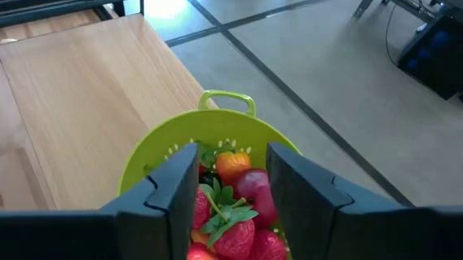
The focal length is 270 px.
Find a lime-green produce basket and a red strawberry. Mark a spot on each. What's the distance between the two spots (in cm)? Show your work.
Lime-green produce basket: at (209, 125), depth ~ 24.2 cm
Red strawberry: at (233, 244), depth ~ 17.0 cm
Offset in the image plane ~ 7.5 cm
Depth offset = 24.2 - 17.0 = 7.2 cm
Distance = sqrt(offset in the image plane**2 + depth offset**2) = sqrt(7.5**2 + 7.2**2) = 10.4 cm
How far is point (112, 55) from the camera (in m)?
0.349
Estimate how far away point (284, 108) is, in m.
1.797
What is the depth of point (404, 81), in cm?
222.7
